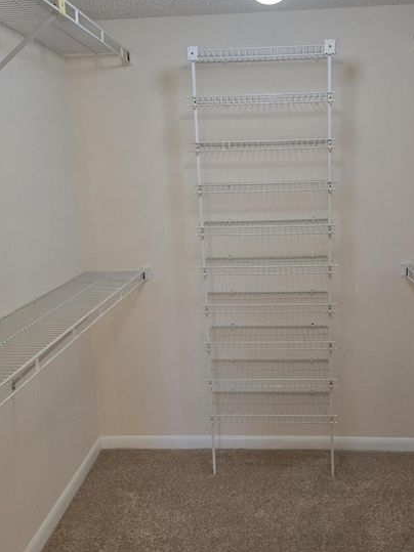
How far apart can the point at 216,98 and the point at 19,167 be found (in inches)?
41.1

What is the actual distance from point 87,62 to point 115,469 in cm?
214

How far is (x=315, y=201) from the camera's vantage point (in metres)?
2.94

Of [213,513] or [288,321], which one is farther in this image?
[288,321]

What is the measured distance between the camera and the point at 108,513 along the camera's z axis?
2642 millimetres

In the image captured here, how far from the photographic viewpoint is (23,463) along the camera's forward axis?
7.58 ft

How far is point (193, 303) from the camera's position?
3.12 m

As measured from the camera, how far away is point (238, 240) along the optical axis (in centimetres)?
302

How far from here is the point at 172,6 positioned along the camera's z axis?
2.69 m

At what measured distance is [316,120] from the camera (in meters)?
2.88

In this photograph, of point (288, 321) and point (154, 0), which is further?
point (288, 321)

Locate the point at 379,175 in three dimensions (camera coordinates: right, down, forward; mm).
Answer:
(880, -509, 2880)

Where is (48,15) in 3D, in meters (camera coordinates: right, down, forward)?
(-0.58, -0.96, 2.18)

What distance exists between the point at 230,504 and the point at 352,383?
96cm

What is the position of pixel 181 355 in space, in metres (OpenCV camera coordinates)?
(-0.14, 0.45, 3.18)

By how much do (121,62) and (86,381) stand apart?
1679mm

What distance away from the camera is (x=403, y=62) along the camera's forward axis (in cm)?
278

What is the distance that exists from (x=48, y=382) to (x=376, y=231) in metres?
1.79

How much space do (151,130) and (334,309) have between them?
1.35 meters

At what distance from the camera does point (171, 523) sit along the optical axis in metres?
2.54

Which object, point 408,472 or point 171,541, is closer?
point 171,541
